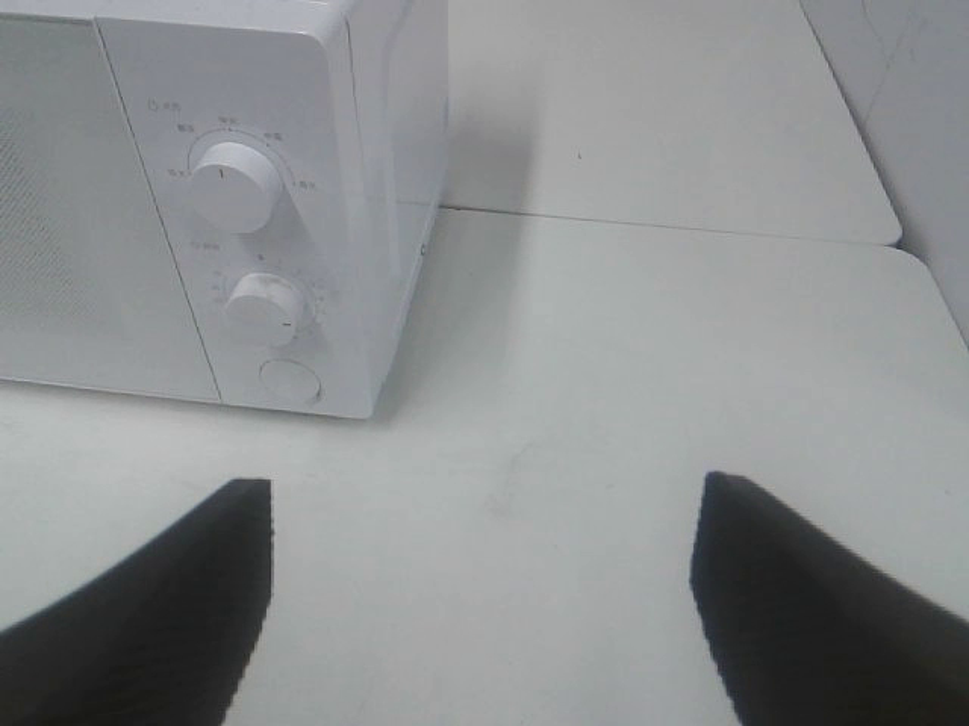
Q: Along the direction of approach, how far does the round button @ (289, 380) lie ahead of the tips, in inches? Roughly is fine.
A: 12 inches ahead.
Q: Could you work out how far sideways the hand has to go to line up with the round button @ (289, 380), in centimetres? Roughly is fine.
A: Something like 10 centimetres left.
